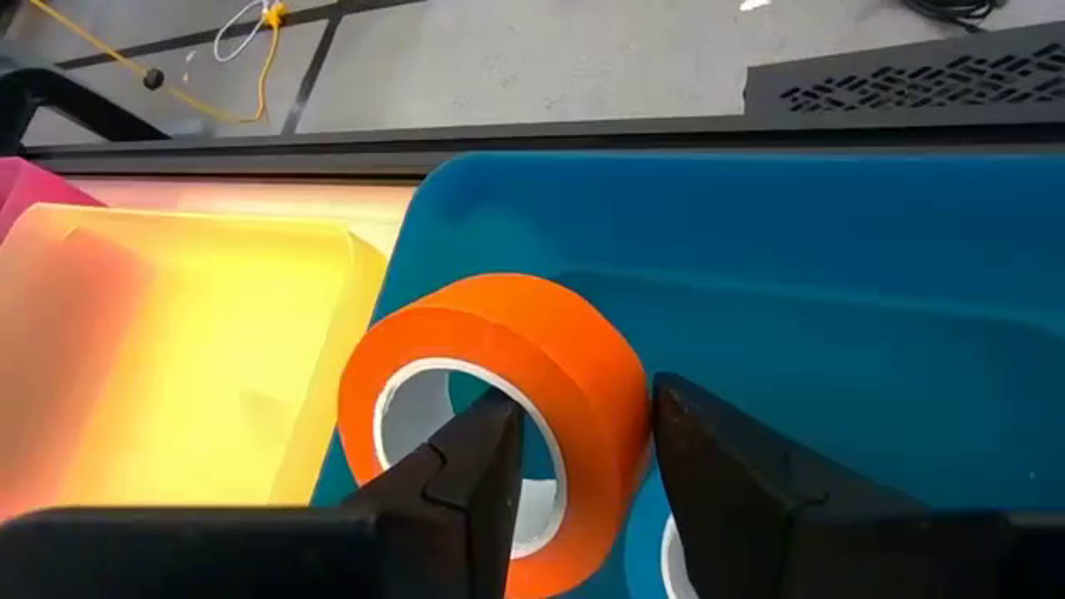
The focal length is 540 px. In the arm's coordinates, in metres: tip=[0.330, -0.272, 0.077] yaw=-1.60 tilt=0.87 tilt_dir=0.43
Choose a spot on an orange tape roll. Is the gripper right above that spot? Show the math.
Orange tape roll: pixel (583, 396)
Spot straight below the gripper: (587, 394)
Error right in the image ≈ 0.007 m
Error up in the image ≈ -0.006 m
Image right, in the arm's axes = (cos(yaw), sin(yaw)) = (cos(-1.60), sin(-1.60)) = (-0.029, -1.000)
Image up, in the arm's axes = (-sin(yaw), cos(yaw)) = (1.000, -0.029)
Move = error right * image right + error up * image up = 0.007 * (-0.029, -1.000) + (-0.006) * (1.000, -0.029) = (-0.006, -0.007) m
Goal = tip + move = (0.330, -0.272) + (-0.006, -0.007) = (0.324, -0.279) m
Distance to move = sqrt((-0.006)^2 + (-0.007)^2) = 0.009 m
Lined up (within 0.02 m)? 0.009 < 0.02, so yes
